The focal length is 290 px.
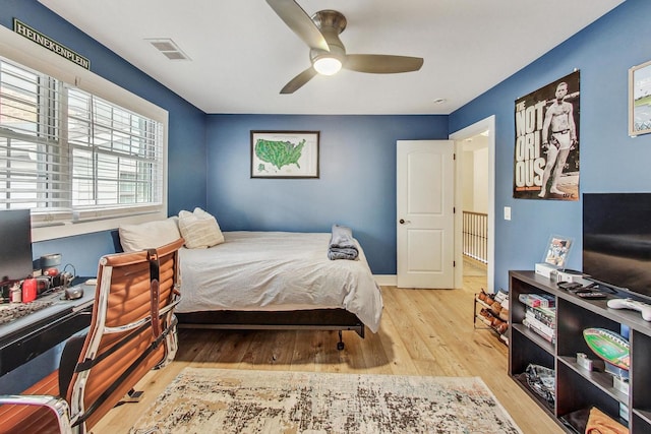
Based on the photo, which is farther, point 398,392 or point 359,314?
point 359,314

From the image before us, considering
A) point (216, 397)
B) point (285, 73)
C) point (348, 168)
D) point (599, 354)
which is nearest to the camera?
point (599, 354)

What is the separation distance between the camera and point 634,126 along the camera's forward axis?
1.67 meters

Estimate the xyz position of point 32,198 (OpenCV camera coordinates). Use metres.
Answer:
(-1.83, -0.11, 1.82)

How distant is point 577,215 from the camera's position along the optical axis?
2.08 meters

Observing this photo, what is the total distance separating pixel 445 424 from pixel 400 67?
2314mm

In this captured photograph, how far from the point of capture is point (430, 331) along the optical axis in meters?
2.82

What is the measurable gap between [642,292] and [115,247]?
345cm

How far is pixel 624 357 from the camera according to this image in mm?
1397

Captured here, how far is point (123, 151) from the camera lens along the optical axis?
2631mm

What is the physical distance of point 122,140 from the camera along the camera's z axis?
8.58 ft

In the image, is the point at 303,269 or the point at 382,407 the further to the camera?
the point at 303,269

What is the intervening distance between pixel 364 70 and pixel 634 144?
5.62 ft

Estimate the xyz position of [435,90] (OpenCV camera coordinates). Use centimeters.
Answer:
(124, -141, 327)

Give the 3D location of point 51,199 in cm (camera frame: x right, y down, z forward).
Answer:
(-180, -11, 192)

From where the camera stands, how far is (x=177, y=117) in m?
3.50

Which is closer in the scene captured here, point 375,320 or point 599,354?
point 599,354

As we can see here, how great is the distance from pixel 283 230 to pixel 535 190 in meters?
3.10

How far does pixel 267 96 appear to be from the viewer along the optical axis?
11.4ft

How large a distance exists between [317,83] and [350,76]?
1.26ft

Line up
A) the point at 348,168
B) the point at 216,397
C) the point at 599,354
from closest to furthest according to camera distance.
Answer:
the point at 599,354, the point at 216,397, the point at 348,168

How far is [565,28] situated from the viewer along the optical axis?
2.01m

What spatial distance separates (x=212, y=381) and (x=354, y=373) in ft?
3.33
